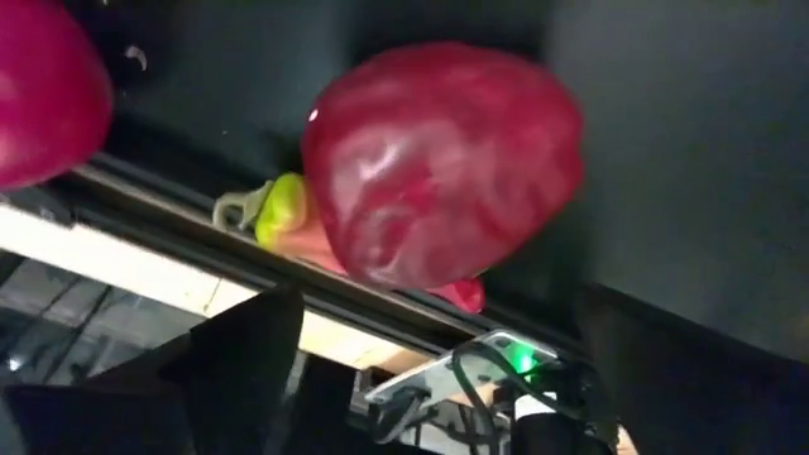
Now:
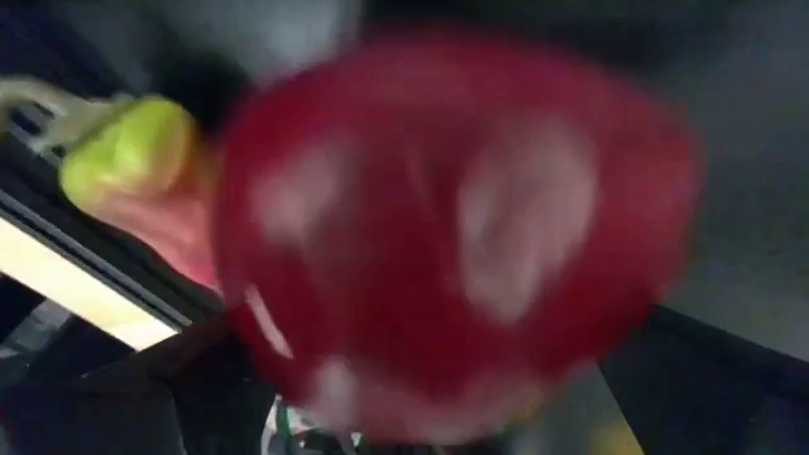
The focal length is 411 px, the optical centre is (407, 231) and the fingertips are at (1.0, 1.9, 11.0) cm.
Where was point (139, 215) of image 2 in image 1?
[298, 242]
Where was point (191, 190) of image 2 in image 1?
[313, 216]
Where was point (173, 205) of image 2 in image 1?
[310, 228]
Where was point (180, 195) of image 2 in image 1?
[310, 221]
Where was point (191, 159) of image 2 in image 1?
[309, 200]
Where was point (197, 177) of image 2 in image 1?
[313, 207]
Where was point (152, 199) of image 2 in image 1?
[299, 229]
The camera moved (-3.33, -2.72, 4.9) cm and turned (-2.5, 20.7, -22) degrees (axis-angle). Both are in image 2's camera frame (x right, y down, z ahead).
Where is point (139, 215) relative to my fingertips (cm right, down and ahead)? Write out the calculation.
Match in image 1: (298, 242)
Lens distortion: small
Corrected for the turn = (298, 242) rotated by (2.5, -20.7, 22) degrees = (126, 143)
Parallax in y = 143 - 215 = -72 px
Pixels from centre = 143 - 231 = -88 px
Depth = (focal length * move down - pixels from centre * move ahead) / parallax = (411 * (-2.72) - (-88) * 4.9) / (-72) = (-1117.92 - (-431.2)) / (-72) = -686.72 / (-72) = 9.5 cm
Right of the camera = (x - centre x) * depth / focal length = (139 - 407) * 9.5 / 411 = -6.2 cm
Down from the camera = (y - centre y) * depth / focal length = (215 - 231) * 9.5 / 411 = -0.4 cm
From the fingertips = (right, down, depth) - fingertips = (-6.2, -0.4, 9.5) - (1.0, 1.9, 11.0) = (-7.2, -2.3, -1.5) cm
Between the fingers? no
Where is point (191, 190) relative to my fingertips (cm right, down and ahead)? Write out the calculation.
Match in image 1: (313, 216)
Lens distortion: small
Corrected for the turn = (313, 216) rotated by (2.5, -20.7, 22) degrees = (157, 123)
Parallax in y = 123 - 190 = -67 px
Pixels from centre = 123 - 231 = -108 px
Depth = (focal length * move down - pixels from centre * move ahead) / parallax = (411 * (-2.72) - (-108) * 4.9) / (-67) = (-1117.92 - (-529.2)) / (-67) = -588.72 / (-67) = 8.8 cm
Right of the camera = (x - centre x) * depth / focal length = (191 - 407) * 8.8 / 411 = -4.6 cm
Down from the camera = (y - centre y) * depth / focal length = (190 - 231) * 8.8 / 411 = -0.9 cm
From the fingertips = (right, down, depth) - fingertips = (-4.6, -0.9, 8.8) - (1.0, 1.9, 11.0) = (-5.6, -2.8, -2.2) cm
Between the fingers? no
